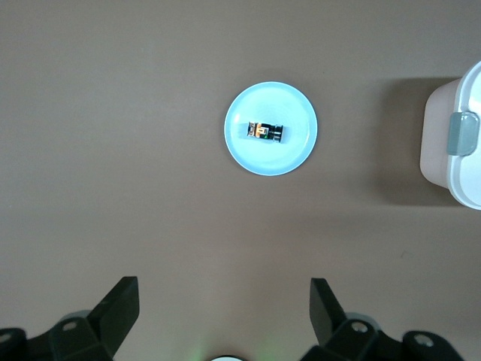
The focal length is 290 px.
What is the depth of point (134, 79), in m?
0.599
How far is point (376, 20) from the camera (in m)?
0.558
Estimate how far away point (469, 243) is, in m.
0.619
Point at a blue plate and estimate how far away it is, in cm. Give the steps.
Position in the image: (273, 103)
Endpoints: (270, 82), (270, 175)
Apparent size = 175 - 82 = 93 px
Actual size: about 18.5 cm
Depth = focal length * actual size / apparent size = 290 * 18.5 / 93 = 57.7 cm
